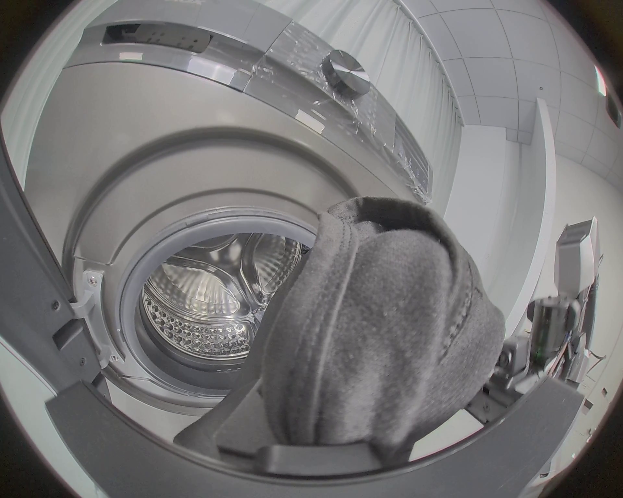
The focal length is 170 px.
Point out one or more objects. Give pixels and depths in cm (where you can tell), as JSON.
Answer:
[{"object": "bunched cloth", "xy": [382, 324]}, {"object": "drum", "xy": [207, 298], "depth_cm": 44.3}]

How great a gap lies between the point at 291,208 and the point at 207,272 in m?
0.386

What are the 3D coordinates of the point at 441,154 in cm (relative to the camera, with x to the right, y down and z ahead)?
(142.4, -102.1, 140.0)

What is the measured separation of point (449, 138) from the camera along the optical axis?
1452mm

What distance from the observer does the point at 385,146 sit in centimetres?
18.9

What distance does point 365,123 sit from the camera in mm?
161

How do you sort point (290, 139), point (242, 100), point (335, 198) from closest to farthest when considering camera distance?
point (242, 100) → point (290, 139) → point (335, 198)

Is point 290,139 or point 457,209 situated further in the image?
point 457,209

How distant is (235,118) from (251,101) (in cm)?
2.0

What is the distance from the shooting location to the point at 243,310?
52.6cm

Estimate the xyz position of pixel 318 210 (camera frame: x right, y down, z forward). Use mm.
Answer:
(8, -45, 196)

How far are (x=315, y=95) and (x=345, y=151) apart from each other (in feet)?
0.224

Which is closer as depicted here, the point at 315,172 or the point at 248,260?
the point at 315,172

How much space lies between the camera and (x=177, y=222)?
0.121 meters

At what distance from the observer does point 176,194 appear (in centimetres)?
11.6

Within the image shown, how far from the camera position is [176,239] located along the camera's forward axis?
0.122m

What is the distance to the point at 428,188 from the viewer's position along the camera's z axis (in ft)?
0.957

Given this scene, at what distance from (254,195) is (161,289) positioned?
442mm
